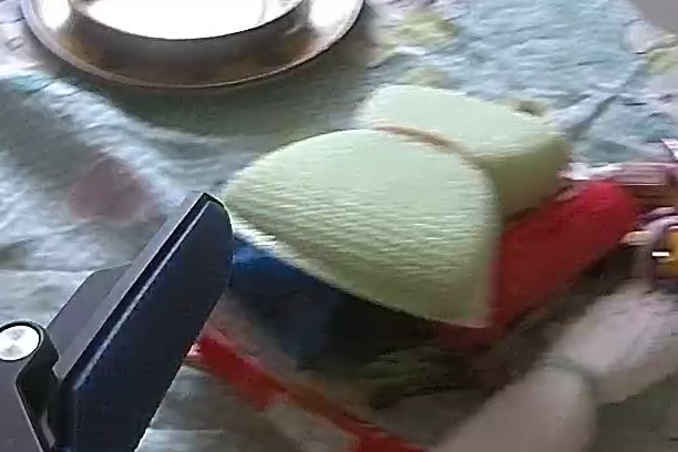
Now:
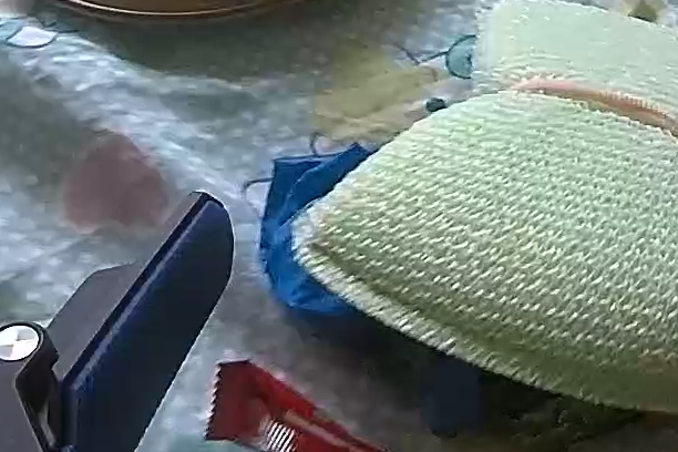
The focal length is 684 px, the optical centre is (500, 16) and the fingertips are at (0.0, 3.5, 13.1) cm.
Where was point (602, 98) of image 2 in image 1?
[421, 135]
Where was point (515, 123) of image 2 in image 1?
[356, 144]
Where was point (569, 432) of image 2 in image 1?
[404, 385]
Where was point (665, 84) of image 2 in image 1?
[473, 132]
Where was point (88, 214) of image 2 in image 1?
[86, 209]
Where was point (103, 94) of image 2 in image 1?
[106, 131]
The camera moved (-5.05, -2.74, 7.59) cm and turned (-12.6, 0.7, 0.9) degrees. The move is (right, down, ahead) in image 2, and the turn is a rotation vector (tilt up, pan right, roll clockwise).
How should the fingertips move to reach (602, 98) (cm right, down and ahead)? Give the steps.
In image 1: (421, 135)
Lens distortion: small
With the camera's turn undone = (421, 135) rotated by (12.6, -0.7, -0.9) degrees = (414, -15)
Disparity in x = 414 − 602 = -188 px
Pixels from centre = 414 − 500 = -86 px
Depth = (focal length × move right − pixels from centre × move ahead) / disparity = (684 × (-5.05) − (-86) × 7.59) / (-188) = (-3454.2 − (-652.74)) / (-188) = -2801.46 / (-188) = 14.9 cm
Right of the camera = (x − centre x) × depth / focal length = (602 − 500) × 14.9 / 684 = 2.2 cm
Down from the camera = (y − centre y) × depth / focal length = (98 − 16) × 14.9 / 684 = 1.8 cm
From the fingertips = (right, down, depth) − fingertips = (2.2, 1.8, 14.9) − (0.0, 3.5, 13.1) = (2.2, -1.7, 1.8) cm
Between the fingers? no
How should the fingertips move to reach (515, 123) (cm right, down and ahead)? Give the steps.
In image 1: (356, 144)
Lens distortion: small
With the camera's turn undone = (356, 144) rotated by (12.6, -0.7, -0.9) degrees = (351, -5)
Disparity in x = 351 − 515 = -164 px
Pixels from centre = 351 − 500 = -149 px
Depth = (focal length × move right − pixels from centre × move ahead) / disparity = (684 × (-5.05) − (-149) × 7.59) / (-164) = (-3454.2 − (-1130.91)) / (-164) = -2323.29 / (-164) = 14.2 cm
Right of the camera = (x − centre x) × depth / focal length = (515 − 500) × 14.2 / 684 = 0.3 cm
Down from the camera = (y − centre y) × depth / focal length = (123 − 16) × 14.2 / 684 = 2.2 cm
From the fingertips = (right, down, depth) − fingertips = (0.3, 2.2, 14.2) − (0.0, 3.5, 13.1) = (0.3, -1.3, 1.1) cm
Between the fingers? maybe
